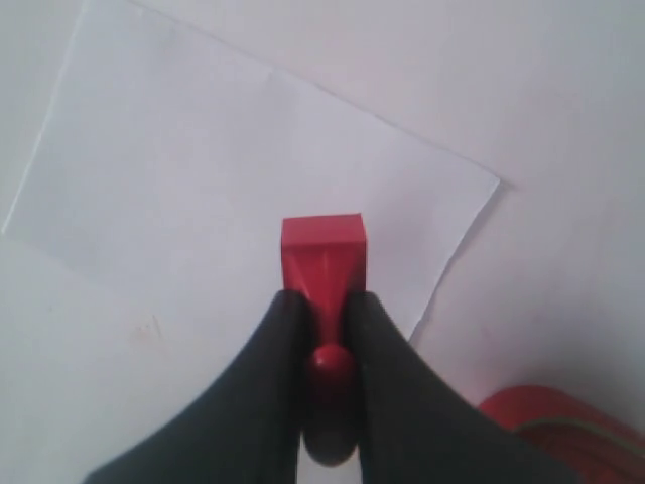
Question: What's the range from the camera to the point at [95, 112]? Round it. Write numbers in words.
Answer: seventeen centimetres

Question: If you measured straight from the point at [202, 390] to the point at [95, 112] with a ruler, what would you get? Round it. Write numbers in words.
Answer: eleven centimetres

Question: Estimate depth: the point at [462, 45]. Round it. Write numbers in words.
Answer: sixteen centimetres

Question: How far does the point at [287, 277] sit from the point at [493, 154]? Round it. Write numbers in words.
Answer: nine centimetres

